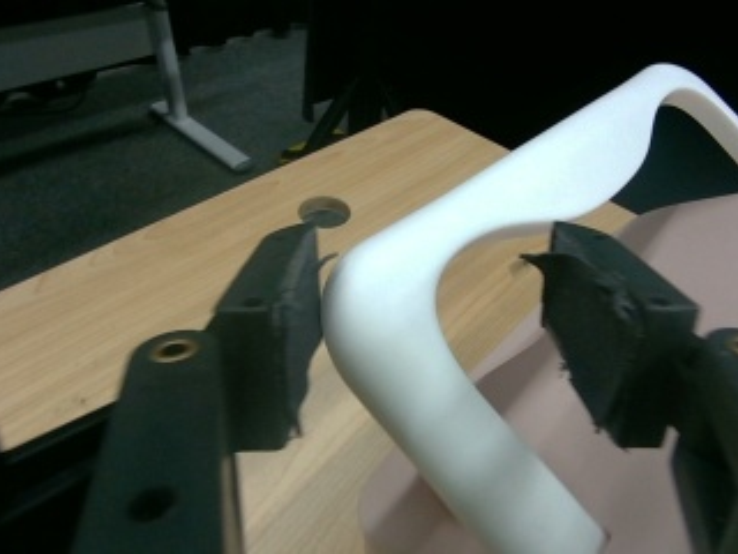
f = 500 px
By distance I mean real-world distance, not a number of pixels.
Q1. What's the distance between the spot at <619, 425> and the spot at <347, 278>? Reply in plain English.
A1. About 5.4 cm.

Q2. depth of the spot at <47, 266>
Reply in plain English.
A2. It's roughly 132.7 cm from the lens.

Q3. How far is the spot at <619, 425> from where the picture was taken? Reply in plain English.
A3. 7.8 cm from the camera.

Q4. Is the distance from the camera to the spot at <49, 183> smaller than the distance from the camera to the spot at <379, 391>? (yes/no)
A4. No.

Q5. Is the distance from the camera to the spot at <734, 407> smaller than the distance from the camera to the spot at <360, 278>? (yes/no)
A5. Yes.

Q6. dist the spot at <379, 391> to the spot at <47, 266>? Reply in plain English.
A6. 148.3 cm or so.

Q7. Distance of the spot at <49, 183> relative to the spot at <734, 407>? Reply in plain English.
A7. That's roughly 182.9 cm.

